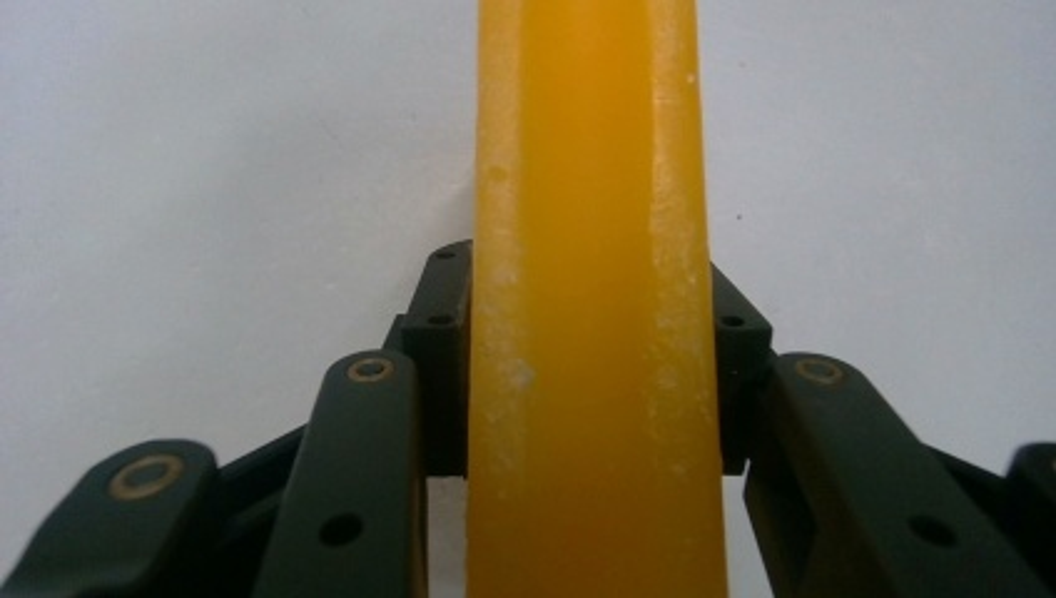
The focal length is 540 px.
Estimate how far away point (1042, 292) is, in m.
0.151
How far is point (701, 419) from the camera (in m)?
0.071
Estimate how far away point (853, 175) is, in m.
0.149
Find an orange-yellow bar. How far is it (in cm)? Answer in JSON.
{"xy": [596, 472], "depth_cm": 6.9}
